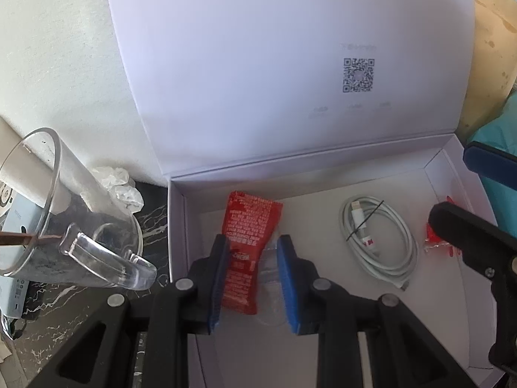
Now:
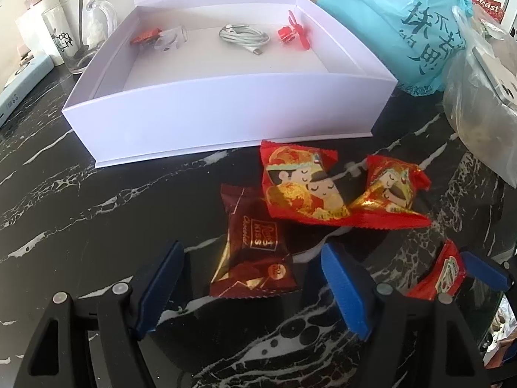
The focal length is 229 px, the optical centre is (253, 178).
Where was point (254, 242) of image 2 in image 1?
out of view
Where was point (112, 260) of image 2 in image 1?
out of view
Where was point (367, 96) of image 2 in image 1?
out of view
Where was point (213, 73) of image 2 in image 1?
hidden
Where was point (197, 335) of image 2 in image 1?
out of view
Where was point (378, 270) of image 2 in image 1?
out of view
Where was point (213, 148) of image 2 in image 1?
out of view
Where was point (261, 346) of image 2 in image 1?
out of view
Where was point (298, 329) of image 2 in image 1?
out of view
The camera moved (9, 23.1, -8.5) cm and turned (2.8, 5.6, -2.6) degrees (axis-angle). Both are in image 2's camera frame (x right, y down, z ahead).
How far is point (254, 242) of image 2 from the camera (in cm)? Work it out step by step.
In image 1: out of view, so can't triangulate
Depth ≈ 11.1 cm
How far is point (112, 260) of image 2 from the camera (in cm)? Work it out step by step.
In image 1: out of view, so can't triangulate
Depth ≈ 11.4 cm
